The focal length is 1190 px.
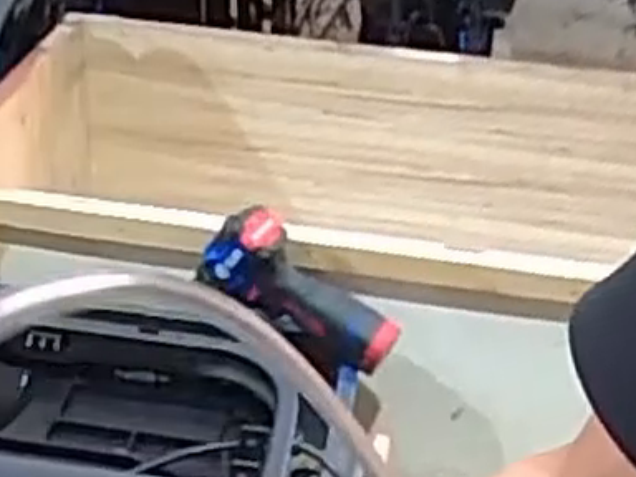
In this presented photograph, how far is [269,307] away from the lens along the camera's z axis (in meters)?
1.16

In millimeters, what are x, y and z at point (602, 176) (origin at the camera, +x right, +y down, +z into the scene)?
(431, -94, 1831)

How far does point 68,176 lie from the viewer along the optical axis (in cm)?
169.8

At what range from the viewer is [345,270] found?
1.20 meters

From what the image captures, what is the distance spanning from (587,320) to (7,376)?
568mm

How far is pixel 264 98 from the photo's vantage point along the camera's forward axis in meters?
1.82

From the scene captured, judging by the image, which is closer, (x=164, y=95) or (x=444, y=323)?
(x=444, y=323)

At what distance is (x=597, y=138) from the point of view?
1812 millimetres

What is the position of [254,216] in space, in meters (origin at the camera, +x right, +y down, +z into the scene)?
(-0.061, -0.021, 1.138)

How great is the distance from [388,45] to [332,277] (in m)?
0.70

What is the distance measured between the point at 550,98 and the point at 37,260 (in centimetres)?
85.9

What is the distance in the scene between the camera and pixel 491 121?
1.80 m

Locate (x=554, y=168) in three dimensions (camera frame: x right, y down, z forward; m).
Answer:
(0.358, -0.107, 1.825)

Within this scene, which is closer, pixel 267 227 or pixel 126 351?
pixel 126 351

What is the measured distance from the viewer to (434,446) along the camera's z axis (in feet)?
4.20

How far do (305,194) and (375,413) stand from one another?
0.65 metres

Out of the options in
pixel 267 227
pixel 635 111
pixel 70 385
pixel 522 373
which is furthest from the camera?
pixel 635 111

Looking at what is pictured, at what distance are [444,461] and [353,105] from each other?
2.269ft

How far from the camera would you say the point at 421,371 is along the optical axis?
1251 mm

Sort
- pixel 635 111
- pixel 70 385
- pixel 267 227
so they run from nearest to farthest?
pixel 70 385
pixel 267 227
pixel 635 111

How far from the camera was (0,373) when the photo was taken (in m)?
0.87

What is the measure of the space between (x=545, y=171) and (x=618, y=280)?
1446 mm
